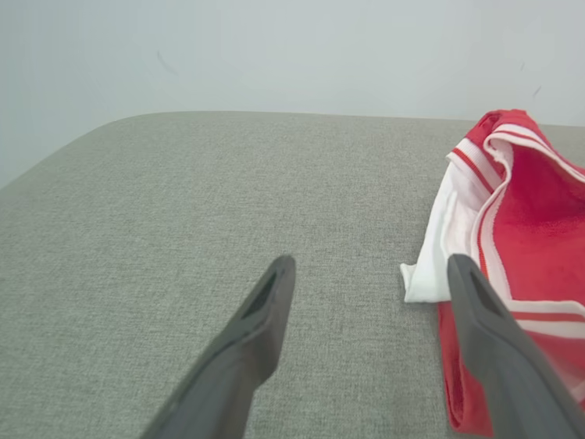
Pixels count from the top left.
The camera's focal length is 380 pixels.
Measured in 3D, the distance from point (x=369, y=411) to point (x=509, y=143) is one hundred forty-eight millimetres.
The depth of point (x=509, y=143) is one hundred seventy-eight millimetres.
The distance between the lens and point (x=502, y=333) is sixty-nine millimetres.
Relative to the camera, point (x=37, y=134) sits at a depth of seven hundred forty-six millimetres.
Between point (x=337, y=96) and point (x=369, y=411), the one that comes first in depth is point (x=369, y=411).
The camera's distance to point (x=540, y=249) is greater than its distance to point (x=423, y=433) by twenty-seven millimetres.
Point (x=337, y=96) and point (x=423, y=433) sit about five hundred seventy millimetres from each other.
